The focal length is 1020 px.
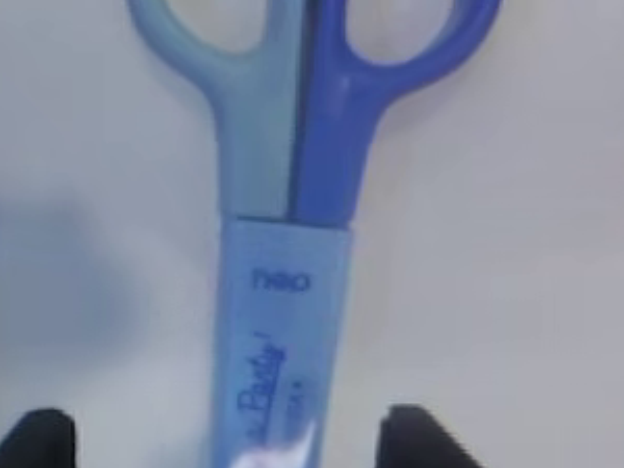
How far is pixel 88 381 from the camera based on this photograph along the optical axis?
16.0 cm

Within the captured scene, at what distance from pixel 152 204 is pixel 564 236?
0.208ft

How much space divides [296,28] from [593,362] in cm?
7.0

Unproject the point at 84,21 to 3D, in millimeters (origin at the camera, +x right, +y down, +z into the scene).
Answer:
(-34, -32, 151)

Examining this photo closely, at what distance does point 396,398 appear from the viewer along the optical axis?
0.164 meters

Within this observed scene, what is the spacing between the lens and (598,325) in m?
0.165

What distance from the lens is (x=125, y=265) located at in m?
0.158

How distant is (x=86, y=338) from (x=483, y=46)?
76mm

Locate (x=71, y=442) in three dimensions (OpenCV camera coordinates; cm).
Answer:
(-2.6, 2.2, 10.9)

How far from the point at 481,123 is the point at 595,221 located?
23mm

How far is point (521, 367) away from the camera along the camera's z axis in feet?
0.541

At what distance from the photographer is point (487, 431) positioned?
0.546ft

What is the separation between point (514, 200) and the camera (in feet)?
0.526

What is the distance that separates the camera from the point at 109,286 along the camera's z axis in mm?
158
